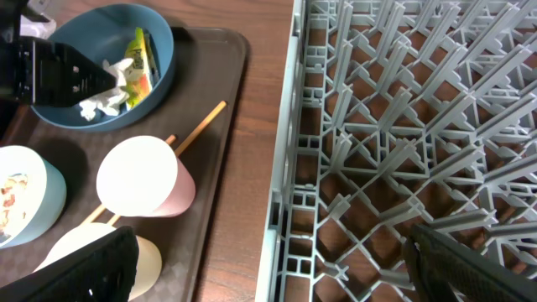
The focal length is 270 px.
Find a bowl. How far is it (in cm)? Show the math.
Pixel: (42, 196)
Endpoints: (33, 150), (33, 239)
Size in pixels = 239 - 150 = 89 px
True size: about 10.3 cm
Distance = focal length * true size / size in pixels = 270 * 10.3 / 89 = 31.2 cm
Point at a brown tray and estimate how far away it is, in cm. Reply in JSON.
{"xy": [210, 47], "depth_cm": 40.6}
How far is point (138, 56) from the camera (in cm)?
38.3
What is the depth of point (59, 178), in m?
0.334
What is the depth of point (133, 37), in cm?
40.8
